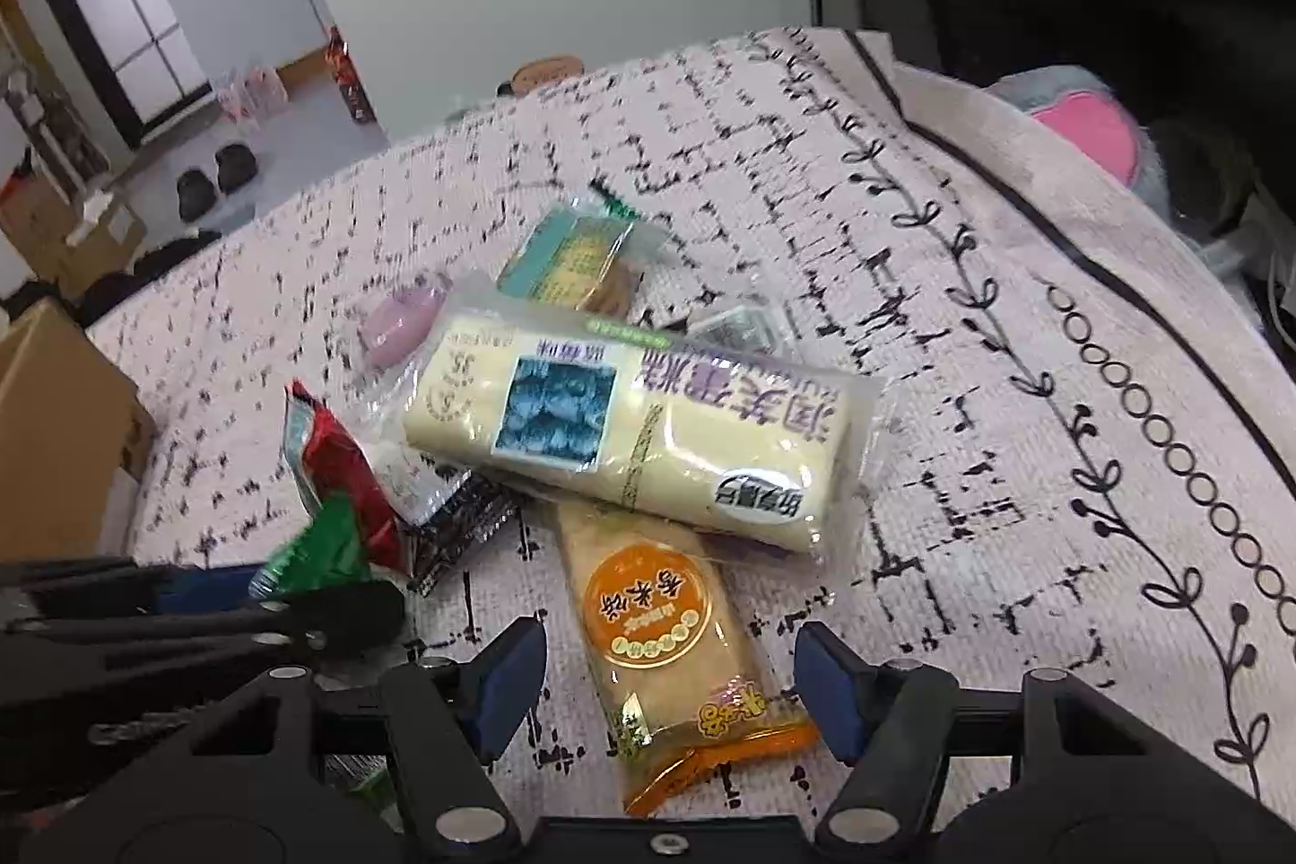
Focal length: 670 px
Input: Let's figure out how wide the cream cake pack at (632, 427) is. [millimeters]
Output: 43 millimeters
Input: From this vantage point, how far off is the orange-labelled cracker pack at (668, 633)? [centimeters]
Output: 15.4 centimeters
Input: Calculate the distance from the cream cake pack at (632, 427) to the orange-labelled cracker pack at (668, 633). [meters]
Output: 0.049 meters
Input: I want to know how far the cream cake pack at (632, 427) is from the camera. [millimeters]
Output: 158 millimeters
